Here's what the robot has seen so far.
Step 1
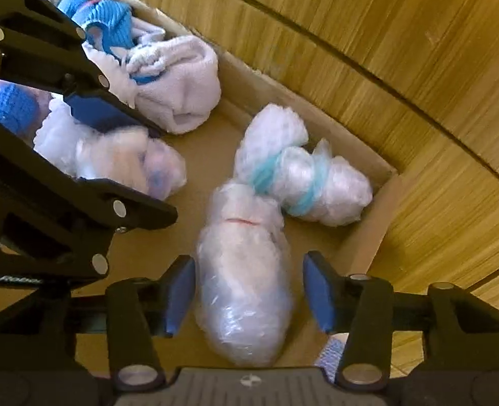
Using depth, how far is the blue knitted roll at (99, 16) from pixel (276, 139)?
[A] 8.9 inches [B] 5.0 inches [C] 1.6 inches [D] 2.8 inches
[B] 5.0 inches
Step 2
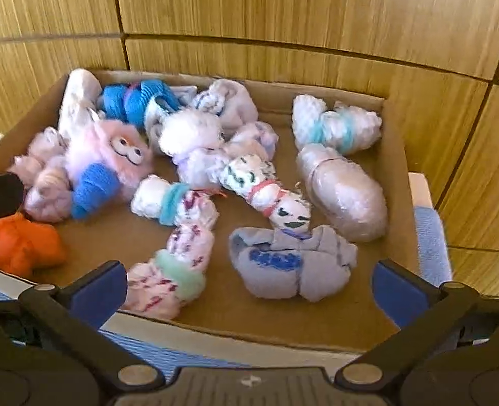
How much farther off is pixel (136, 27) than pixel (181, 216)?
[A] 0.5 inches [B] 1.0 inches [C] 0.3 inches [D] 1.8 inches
[D] 1.8 inches
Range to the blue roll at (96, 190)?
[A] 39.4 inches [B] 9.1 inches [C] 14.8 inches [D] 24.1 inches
[B] 9.1 inches
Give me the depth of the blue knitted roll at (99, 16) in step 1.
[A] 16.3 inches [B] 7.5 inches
[B] 7.5 inches
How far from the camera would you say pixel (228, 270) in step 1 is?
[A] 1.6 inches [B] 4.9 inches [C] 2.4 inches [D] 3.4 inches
[B] 4.9 inches
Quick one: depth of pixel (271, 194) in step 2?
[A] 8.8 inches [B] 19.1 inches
[A] 8.8 inches
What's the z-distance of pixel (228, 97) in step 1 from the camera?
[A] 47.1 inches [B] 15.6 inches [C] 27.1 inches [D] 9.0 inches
[D] 9.0 inches
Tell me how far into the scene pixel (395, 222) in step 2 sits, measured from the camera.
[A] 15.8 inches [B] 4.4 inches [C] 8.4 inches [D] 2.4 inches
[C] 8.4 inches
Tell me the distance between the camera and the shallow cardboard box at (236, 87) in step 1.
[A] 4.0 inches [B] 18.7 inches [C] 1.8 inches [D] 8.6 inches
[D] 8.6 inches
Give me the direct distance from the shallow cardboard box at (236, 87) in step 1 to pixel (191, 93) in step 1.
1.3 inches
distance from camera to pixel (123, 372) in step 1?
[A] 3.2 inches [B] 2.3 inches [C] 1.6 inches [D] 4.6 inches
[B] 2.3 inches
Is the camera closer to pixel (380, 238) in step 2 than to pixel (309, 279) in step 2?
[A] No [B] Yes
[A] No
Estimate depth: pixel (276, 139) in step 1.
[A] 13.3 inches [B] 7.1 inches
[B] 7.1 inches
